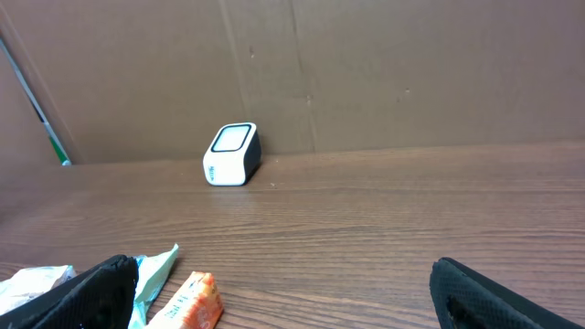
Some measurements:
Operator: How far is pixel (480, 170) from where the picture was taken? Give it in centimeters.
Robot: approximately 46.8 cm
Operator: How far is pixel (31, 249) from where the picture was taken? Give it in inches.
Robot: approximately 19.7 in
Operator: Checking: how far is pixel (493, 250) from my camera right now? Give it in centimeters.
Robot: approximately 31.9 cm
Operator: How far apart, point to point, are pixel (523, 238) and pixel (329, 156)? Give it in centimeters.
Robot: approximately 35.7 cm
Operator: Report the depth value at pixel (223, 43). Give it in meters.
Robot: approximately 0.610 m
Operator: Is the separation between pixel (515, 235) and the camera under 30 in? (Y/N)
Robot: Y
